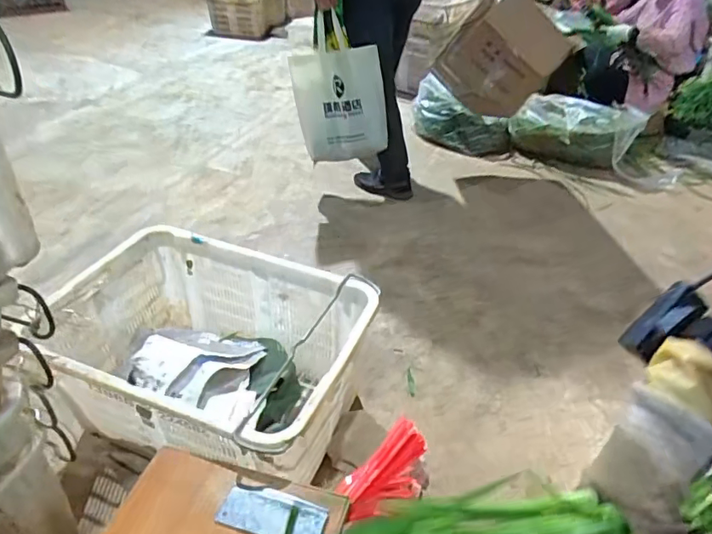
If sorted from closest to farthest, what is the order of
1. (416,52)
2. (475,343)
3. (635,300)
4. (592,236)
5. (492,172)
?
(475,343) < (635,300) < (592,236) < (492,172) < (416,52)

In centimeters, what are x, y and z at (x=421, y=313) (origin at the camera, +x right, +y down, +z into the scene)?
(20.6, 14.5, 162.9)

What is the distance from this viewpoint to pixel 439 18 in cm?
247.6

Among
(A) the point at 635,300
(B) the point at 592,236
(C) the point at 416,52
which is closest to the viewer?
(A) the point at 635,300

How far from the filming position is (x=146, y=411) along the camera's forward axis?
1065 mm

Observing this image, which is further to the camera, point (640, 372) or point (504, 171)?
point (504, 171)

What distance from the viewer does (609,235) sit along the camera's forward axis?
6.694ft

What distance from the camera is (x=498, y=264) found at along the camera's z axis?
1.830 metres

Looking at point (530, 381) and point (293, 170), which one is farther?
point (293, 170)

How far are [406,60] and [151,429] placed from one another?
7.318 ft

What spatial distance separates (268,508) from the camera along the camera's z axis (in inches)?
33.25

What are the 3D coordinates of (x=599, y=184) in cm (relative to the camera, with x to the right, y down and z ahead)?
(109.4, -37.3, 229.7)

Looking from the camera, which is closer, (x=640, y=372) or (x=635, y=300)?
(x=640, y=372)

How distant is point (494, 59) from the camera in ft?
5.283

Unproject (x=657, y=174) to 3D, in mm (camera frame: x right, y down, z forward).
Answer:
(1381, -424, 2330)

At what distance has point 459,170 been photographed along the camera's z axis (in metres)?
2.303

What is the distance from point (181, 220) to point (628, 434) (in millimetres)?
1985

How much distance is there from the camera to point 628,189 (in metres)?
2.259

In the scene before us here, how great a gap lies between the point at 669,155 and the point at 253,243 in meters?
2.031

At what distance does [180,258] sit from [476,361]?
87.1 centimetres

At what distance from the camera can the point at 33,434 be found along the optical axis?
2.976 feet

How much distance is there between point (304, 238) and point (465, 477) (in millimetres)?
1046

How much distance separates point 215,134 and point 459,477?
2220 mm
